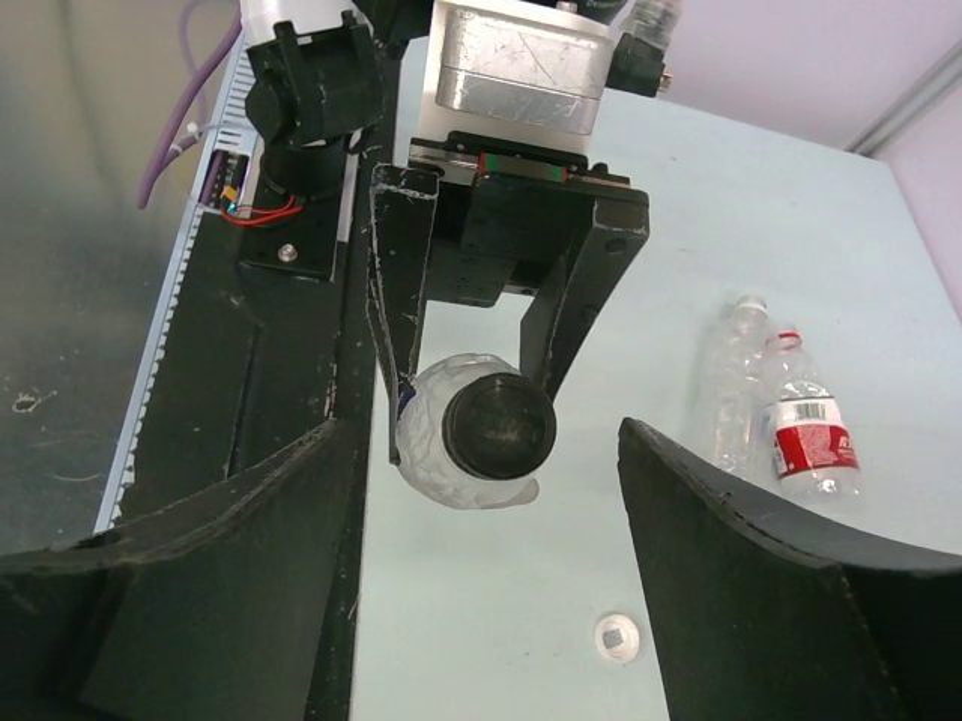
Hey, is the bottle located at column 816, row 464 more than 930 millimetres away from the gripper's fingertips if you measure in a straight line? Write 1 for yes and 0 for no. 0
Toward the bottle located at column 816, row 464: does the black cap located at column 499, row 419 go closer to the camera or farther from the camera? farther
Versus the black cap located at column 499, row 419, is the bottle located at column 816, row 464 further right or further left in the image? right
